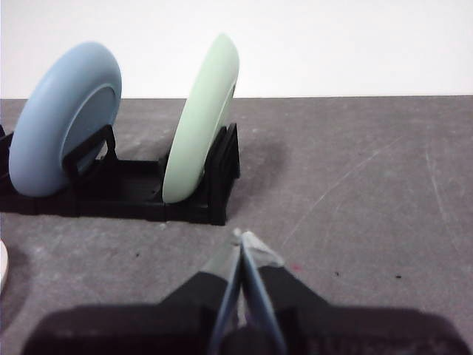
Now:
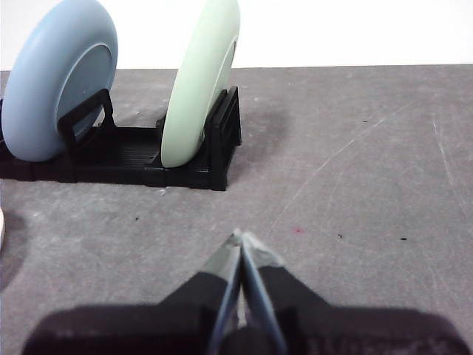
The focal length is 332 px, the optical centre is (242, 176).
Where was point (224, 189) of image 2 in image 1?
[223, 224]
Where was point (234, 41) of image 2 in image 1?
[233, 85]
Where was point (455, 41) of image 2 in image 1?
[446, 73]
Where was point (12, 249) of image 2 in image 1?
[15, 287]
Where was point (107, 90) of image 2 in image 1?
[110, 126]
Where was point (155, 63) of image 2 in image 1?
[156, 93]
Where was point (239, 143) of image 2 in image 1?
[238, 176]
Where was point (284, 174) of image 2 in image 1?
[281, 208]
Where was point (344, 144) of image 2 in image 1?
[340, 178]
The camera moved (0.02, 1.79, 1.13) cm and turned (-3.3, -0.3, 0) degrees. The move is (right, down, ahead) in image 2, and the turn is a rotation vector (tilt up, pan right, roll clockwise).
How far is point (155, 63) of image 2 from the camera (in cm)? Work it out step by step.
Same point in image 1: (156, 93)
Lens distortion: small
Corrected for the turn = (156, 93) rotated by (3.3, 0.3, 0) degrees = (156, 72)
Disparity in y = 72 − 63 = 9 px, too small to triangulate
Depth by eye ≈ 76.2 cm
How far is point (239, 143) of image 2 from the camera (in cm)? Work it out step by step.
Same point in image 1: (238, 176)
Lens distortion: small
Corrected for the turn = (238, 176) rotated by (3.3, 0.3, 0) degrees = (240, 157)
Disparity in y = 157 − 143 = 14 px
Pixels from centre = 157 − 176 = -19 px
Depth = (focal length × move down − pixels from centre × move ahead) / disparity = (332 × 1.79 − (-19) × 1.13) / 14 = (594.28 − (-21.47)) / 14 = 615.75 / 14 = 44.0 cm
